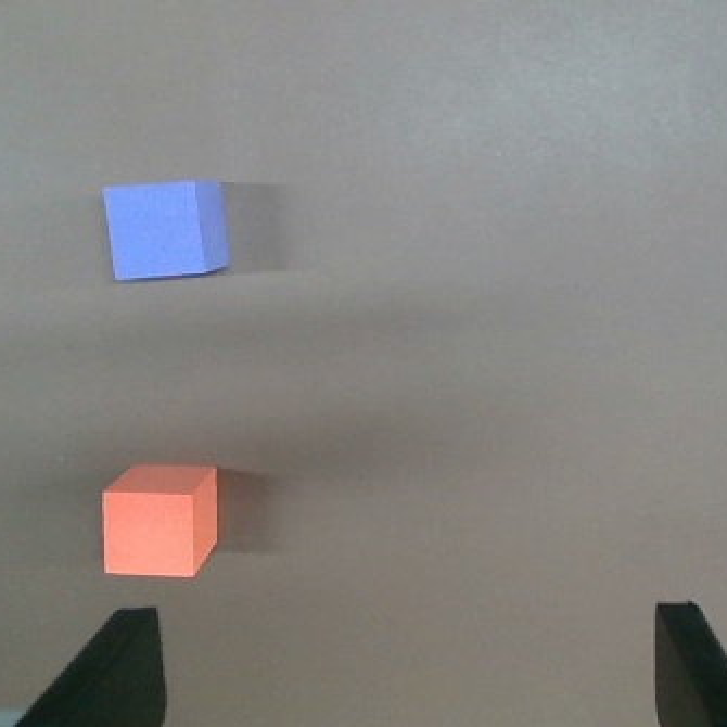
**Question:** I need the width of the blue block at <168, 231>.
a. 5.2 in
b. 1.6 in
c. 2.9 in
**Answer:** c.

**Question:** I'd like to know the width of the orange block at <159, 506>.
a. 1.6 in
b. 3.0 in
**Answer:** b.

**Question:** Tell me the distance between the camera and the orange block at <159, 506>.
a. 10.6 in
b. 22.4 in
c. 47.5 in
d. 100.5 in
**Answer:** b.

